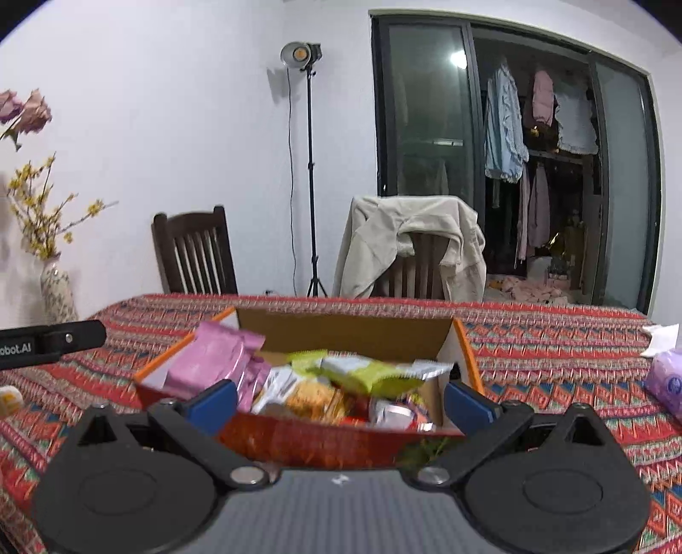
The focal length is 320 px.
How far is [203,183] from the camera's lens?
108.6 cm

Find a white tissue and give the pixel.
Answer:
(661, 339)

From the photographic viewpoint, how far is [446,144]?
1796mm

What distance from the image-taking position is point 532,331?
50.7 centimetres

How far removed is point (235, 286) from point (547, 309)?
3.760ft

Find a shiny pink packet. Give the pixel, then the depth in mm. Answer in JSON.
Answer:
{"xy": [213, 356], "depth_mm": 279}

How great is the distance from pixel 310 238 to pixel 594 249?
3.085 metres

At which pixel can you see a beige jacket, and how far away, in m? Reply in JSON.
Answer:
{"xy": [409, 247], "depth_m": 1.176}

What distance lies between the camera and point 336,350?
45.7cm

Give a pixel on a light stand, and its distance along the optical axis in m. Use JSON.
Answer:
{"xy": [311, 179], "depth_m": 1.766}

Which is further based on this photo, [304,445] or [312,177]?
[312,177]

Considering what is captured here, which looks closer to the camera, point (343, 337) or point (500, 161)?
point (343, 337)

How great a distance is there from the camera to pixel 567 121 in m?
1.941

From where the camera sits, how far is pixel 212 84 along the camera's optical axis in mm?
1019

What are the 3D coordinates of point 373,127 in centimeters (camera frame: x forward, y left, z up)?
(172.9, -19.2, 111.8)

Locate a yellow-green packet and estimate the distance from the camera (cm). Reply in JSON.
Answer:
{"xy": [371, 373], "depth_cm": 28.9}

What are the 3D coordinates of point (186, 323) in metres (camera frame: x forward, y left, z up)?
(0.598, 0.320, -0.031)

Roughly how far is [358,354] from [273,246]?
4.494 ft

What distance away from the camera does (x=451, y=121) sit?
1728 mm

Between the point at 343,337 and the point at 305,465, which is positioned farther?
the point at 343,337

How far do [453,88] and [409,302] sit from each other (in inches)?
71.81

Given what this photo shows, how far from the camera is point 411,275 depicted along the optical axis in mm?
1229

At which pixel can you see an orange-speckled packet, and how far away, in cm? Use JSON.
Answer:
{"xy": [316, 401], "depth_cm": 27.2}
